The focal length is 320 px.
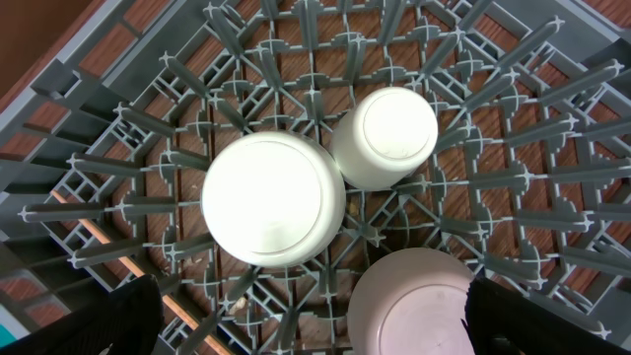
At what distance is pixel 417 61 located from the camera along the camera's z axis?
0.33m

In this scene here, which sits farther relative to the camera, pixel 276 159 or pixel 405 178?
pixel 405 178

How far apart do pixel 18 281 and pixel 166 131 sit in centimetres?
17.4

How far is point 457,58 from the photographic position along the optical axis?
1.045 ft

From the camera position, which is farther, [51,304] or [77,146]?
[77,146]

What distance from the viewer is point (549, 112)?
1.039ft

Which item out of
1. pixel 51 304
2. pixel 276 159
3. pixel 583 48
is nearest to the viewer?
pixel 276 159

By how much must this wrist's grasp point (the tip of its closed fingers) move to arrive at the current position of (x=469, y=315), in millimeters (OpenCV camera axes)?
(47, 6, -1)

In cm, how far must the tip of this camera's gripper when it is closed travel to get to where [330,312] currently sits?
22.8

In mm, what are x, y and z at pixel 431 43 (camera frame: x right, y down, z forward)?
(120, -133, 321)

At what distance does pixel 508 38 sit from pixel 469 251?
0.737ft

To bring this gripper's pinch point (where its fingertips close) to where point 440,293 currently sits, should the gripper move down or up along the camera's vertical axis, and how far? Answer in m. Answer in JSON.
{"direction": "down", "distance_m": 0.048}

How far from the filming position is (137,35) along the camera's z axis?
0.935ft

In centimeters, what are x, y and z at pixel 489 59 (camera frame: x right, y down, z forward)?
(17.7, -11.6, 31.6)

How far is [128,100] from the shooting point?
32.1 cm

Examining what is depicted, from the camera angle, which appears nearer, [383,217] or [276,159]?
[276,159]

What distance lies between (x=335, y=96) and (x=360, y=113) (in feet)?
0.40

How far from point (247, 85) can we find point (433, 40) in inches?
7.59

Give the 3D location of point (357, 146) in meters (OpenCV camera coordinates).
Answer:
(0.030, -0.020, 0.216)

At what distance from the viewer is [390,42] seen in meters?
0.33

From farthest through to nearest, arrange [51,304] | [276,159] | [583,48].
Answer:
[583,48]
[51,304]
[276,159]

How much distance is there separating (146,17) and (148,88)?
0.265 ft

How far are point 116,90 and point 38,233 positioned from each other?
161 mm

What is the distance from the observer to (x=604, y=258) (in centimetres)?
25.7

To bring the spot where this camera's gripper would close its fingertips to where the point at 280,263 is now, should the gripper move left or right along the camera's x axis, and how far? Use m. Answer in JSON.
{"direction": "left", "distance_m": 0.023}

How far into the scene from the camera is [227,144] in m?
0.33

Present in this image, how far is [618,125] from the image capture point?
274 mm
